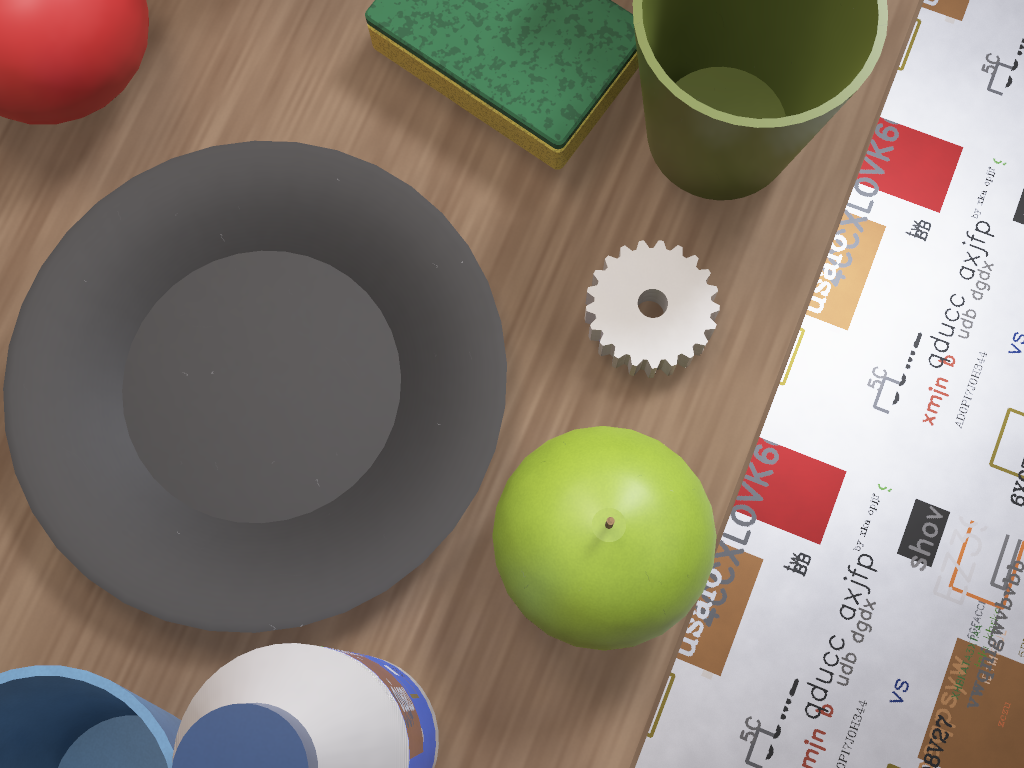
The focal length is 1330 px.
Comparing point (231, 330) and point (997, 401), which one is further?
point (997, 401)

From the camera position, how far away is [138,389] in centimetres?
49.4

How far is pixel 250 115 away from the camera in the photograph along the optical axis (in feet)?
1.715

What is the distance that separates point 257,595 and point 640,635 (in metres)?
0.137

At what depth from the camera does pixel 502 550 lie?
0.433m

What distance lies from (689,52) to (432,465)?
18.5 cm

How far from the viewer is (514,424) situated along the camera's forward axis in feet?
1.617

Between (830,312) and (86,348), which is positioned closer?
(86,348)

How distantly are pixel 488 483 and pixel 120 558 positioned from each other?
0.134 m

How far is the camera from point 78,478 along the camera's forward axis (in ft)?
1.572

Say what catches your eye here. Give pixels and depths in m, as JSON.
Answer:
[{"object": "plate", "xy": [255, 386], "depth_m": 0.494}, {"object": "cup", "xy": [748, 81], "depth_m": 0.517}]

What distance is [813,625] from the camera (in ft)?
3.981

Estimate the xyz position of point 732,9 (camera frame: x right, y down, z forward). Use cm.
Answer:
(8.1, -13.7, 48.5)

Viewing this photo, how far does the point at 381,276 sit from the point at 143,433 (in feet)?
0.346

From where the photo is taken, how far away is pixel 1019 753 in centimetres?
118.5

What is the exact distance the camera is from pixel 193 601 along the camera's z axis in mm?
466

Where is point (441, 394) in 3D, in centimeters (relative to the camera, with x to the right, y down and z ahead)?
(-2.6, 0.4, 48.5)
